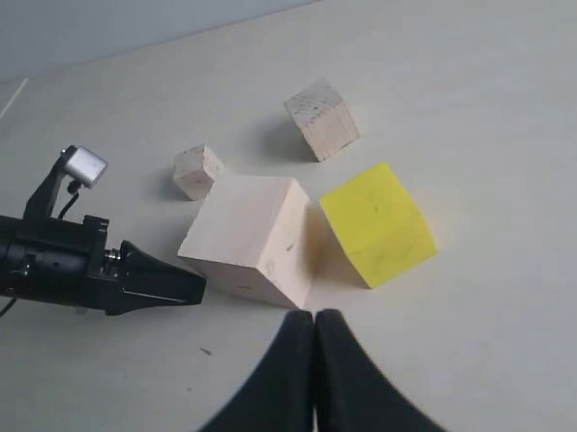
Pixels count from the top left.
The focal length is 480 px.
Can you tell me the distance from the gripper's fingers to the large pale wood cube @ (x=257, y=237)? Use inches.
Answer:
approximately 9.4 inches
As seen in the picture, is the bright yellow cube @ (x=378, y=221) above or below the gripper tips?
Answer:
above
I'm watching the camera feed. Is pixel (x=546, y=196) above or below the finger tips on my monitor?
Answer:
above
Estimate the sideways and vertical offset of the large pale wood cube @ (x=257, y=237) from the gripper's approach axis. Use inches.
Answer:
left 1.4 inches, down 2.6 inches
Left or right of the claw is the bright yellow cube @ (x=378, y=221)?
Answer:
right
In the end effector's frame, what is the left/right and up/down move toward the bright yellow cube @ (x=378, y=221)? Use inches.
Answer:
right 2.0 inches, down 2.0 inches
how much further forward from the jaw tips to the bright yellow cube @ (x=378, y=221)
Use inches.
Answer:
approximately 8.6 inches
